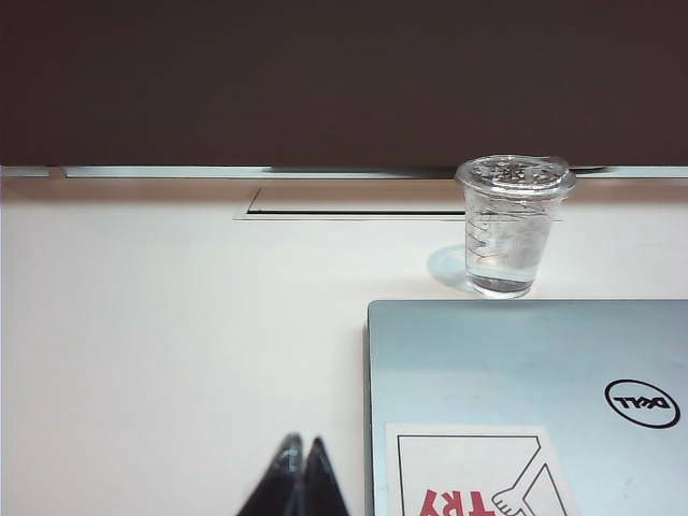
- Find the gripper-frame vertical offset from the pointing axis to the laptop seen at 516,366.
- Down: 0.143 meters.
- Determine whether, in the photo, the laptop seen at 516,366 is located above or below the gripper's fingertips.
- Above.
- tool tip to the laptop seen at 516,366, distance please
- Approximately 0.264 meters.
